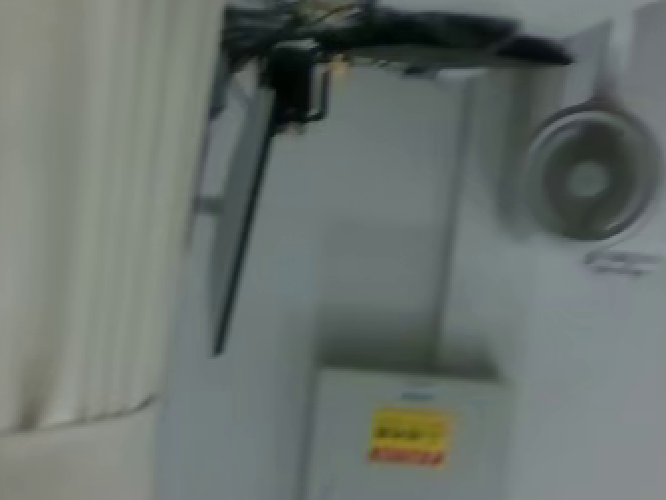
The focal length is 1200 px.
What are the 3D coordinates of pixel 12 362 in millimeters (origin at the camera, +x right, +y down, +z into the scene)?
(-216, 76, 802)

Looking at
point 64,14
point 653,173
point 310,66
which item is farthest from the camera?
point 653,173

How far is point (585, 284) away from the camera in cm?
337.0

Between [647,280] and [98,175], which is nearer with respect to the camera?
[98,175]

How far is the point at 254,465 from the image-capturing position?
3.435 m

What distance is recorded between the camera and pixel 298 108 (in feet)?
7.872

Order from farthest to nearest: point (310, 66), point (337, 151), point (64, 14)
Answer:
point (337, 151)
point (310, 66)
point (64, 14)

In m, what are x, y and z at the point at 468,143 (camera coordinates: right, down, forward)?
(0.369, -0.290, 3.326)

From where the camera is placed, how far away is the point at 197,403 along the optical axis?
341.8cm

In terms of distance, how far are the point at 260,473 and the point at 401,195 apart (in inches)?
35.01

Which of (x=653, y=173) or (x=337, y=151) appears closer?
(x=653, y=173)

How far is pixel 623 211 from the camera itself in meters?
2.817

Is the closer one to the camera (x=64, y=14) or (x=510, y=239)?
(x=64, y=14)

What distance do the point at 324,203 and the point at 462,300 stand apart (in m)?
0.472

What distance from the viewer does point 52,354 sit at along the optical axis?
0.807 m

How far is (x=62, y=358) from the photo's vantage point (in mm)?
808

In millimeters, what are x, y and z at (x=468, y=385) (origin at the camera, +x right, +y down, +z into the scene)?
(379, 381, 3392)

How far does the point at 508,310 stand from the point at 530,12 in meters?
1.894

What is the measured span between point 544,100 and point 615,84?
11.66 inches

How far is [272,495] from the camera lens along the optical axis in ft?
11.297

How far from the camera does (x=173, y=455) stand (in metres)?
3.437

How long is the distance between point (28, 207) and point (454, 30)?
41.50 inches

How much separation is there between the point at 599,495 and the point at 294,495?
2.811ft
